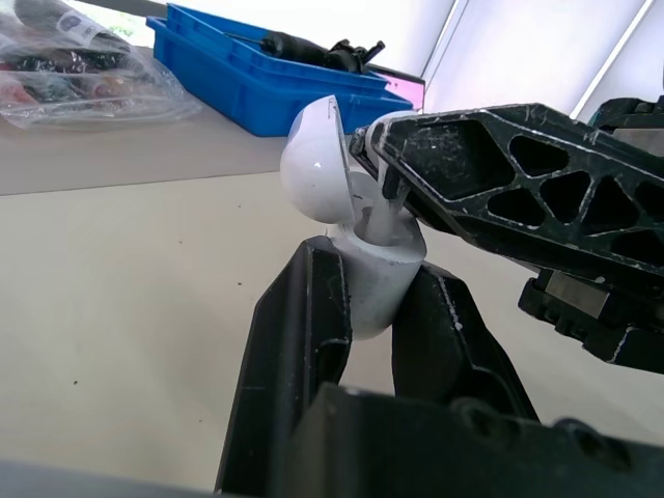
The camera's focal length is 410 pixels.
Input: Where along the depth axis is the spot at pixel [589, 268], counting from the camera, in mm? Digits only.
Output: 68
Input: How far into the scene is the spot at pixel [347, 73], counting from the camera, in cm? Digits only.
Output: 50.2
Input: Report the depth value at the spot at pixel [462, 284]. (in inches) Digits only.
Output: 2.9
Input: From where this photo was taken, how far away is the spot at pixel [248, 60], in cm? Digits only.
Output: 39.7
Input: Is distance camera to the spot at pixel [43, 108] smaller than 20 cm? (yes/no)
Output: no
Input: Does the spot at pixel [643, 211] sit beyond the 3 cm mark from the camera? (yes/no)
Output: yes
